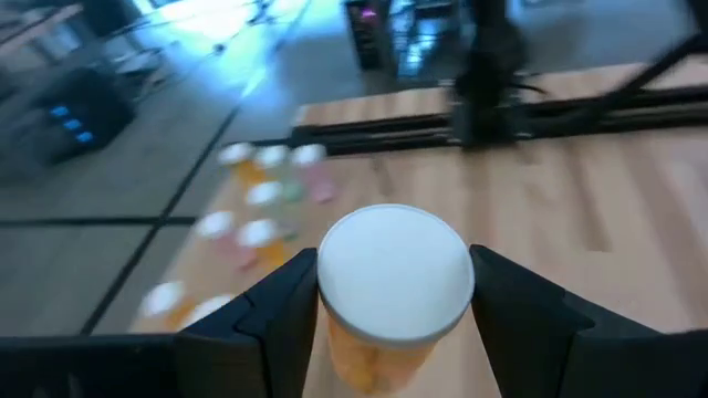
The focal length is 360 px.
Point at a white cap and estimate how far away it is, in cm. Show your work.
Position in the image: (394, 260)
Opposite edges: (318, 275), (472, 275)
Size in the image = 472 - 318 = 154 px
Actual size ≈ 4.2 cm
Distance from the camera = focal length * actual size / size in the image = 360 * 4.2 / 154 = 9.8 cm
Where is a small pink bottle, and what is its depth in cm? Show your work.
Position in the image: (311, 154)
Opposite edges: (301, 177), (327, 170)
Size in the image = sqrt((327 - 301)^2 + (177 - 170)^2) = 27 px
Actual size ≈ 2.8 cm
Distance from the camera = focal length * actual size / size in the image = 360 * 2.8 / 27 = 37.3 cm
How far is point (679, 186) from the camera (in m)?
0.452
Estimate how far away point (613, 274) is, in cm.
40.0
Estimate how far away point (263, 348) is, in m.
0.062
